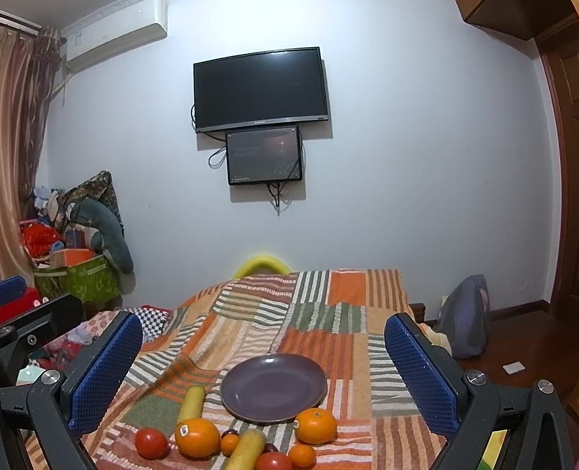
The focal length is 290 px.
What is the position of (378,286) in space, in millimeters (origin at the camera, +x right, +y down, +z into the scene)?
(276, 157, 856)

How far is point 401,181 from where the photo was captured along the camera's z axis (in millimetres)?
1515

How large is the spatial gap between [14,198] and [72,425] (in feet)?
6.968

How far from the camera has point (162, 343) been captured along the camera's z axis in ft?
2.289

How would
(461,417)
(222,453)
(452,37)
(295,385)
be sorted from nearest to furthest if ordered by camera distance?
(461,417) < (222,453) < (295,385) < (452,37)

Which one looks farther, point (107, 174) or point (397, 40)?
point (107, 174)

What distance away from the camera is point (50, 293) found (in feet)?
4.107

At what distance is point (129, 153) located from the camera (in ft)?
5.201

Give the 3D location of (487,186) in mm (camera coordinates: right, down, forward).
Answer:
(1243, -298, 1479)

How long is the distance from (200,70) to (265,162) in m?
0.679

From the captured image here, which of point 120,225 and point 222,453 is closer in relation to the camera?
point 222,453

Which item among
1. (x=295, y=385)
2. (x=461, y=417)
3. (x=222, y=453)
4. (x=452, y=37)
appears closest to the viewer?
(x=461, y=417)

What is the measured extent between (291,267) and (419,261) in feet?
2.499

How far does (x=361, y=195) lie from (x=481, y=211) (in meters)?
0.807

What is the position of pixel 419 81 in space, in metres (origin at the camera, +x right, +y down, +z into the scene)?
(0.791, -0.900, 1.409)

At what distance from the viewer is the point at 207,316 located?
2.313ft

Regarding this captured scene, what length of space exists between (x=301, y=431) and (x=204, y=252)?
1.427 metres

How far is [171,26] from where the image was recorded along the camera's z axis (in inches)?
56.24

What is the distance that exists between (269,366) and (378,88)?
4.995 feet

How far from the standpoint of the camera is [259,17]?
1.399 metres

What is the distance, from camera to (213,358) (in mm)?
595

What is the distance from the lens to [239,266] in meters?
1.654

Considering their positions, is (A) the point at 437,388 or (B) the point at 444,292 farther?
(B) the point at 444,292
